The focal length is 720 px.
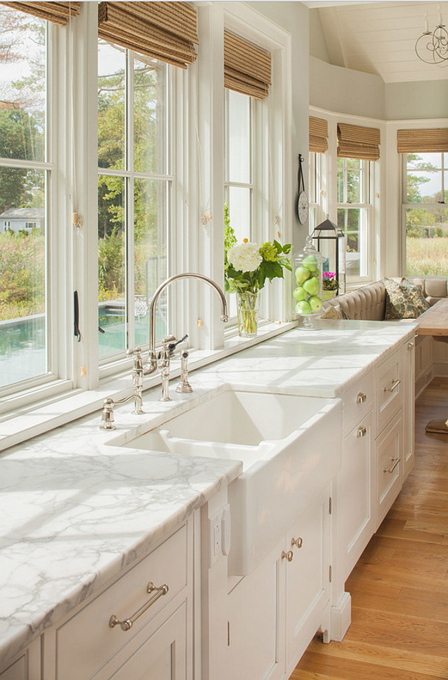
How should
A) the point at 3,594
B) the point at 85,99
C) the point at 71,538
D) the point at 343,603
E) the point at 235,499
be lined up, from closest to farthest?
the point at 3,594 → the point at 71,538 → the point at 235,499 → the point at 85,99 → the point at 343,603

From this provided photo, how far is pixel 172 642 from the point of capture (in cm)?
140

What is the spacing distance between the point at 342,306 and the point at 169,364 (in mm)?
3465

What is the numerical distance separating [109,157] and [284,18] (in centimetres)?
174

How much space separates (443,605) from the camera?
270 centimetres

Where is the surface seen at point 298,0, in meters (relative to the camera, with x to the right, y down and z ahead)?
(0.39, -1.80, 3.82)

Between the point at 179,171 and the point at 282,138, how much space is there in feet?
3.44

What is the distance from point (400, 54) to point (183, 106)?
4.63m

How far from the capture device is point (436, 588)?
2.84 metres

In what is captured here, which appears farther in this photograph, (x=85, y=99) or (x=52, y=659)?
(x=85, y=99)

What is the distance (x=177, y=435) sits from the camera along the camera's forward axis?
2.22 meters

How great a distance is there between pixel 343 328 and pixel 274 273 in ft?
2.10

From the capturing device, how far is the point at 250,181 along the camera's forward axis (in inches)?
149

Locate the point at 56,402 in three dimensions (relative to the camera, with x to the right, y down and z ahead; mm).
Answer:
(-485, 182, 2092)

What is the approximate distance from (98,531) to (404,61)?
6.68m

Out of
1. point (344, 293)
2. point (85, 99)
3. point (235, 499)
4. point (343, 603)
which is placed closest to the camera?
point (235, 499)

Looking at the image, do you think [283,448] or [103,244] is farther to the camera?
[103,244]

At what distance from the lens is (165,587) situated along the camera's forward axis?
1.35 metres

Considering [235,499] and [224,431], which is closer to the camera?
[235,499]

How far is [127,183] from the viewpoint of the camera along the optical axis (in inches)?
101

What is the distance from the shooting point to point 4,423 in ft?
6.15

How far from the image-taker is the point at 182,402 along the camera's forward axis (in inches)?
88.0

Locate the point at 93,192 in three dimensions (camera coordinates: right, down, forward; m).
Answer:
(-0.40, -0.45, 2.20)
